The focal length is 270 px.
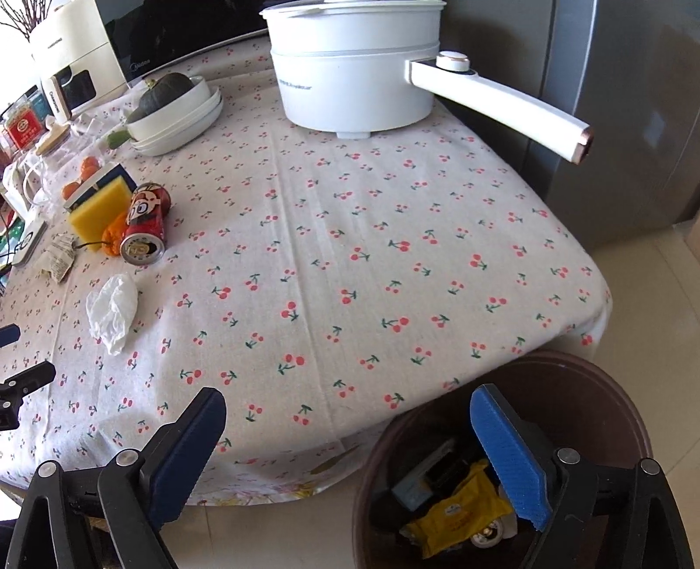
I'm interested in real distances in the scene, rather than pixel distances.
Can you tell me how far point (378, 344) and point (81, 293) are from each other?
35.2cm

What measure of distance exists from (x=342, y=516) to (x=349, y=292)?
0.376 meters

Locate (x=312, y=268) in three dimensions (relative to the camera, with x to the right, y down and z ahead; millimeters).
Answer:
(-31, -20, 255)

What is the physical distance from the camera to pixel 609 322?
48.7 cm

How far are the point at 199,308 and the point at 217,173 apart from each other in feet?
0.672

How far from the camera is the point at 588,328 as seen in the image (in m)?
0.227

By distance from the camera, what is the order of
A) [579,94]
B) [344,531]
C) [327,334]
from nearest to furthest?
[327,334] < [579,94] < [344,531]

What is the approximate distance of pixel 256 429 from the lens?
18.5 centimetres

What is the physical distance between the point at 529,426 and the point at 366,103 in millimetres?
363

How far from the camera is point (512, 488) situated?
0.070 m

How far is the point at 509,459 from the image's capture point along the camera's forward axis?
0.248 feet

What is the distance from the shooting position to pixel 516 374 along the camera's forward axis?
0.237 m

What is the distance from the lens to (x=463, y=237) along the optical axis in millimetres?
264

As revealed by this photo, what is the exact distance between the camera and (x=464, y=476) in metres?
0.360

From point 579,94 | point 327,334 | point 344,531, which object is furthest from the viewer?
point 344,531

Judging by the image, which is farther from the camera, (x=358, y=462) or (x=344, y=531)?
(x=344, y=531)

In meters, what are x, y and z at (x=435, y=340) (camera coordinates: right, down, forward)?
(0.059, 0.033, 0.212)

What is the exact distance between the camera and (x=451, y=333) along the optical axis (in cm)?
21.3

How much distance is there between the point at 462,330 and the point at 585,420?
0.182 meters

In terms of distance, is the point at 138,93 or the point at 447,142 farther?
the point at 138,93

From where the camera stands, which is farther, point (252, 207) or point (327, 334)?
point (252, 207)

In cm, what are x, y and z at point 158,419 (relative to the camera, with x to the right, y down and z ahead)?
(-14.1, 9.2, 18.8)

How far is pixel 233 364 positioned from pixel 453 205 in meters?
0.241
